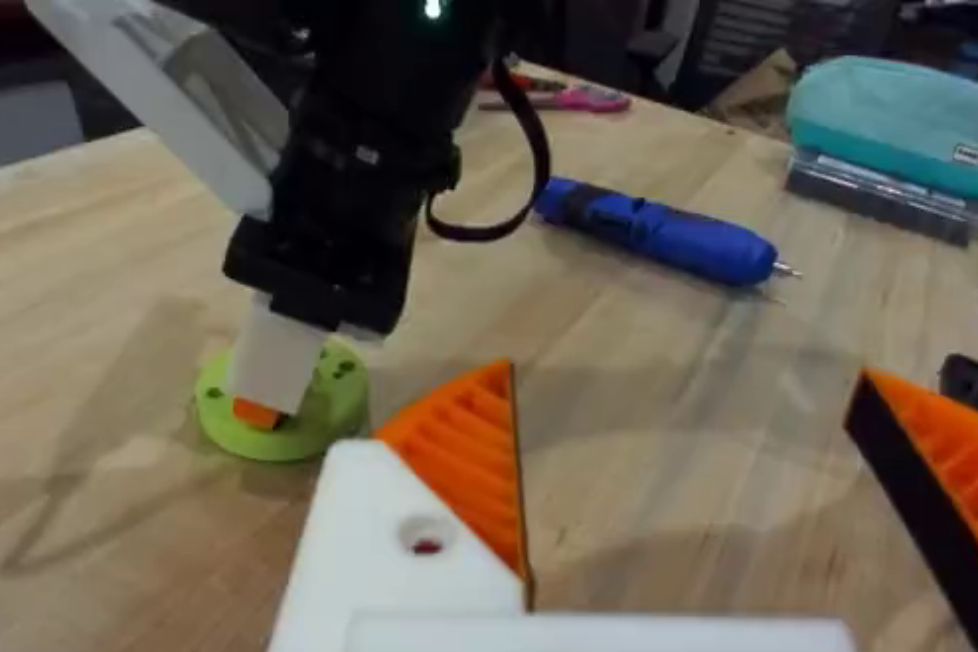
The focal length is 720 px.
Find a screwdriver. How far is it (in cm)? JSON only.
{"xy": [654, 224], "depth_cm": 57.1}
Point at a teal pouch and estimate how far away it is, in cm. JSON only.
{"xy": [911, 119], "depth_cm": 72.6}
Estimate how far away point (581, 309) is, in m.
0.523
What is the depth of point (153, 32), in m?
0.241
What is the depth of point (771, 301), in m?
0.575
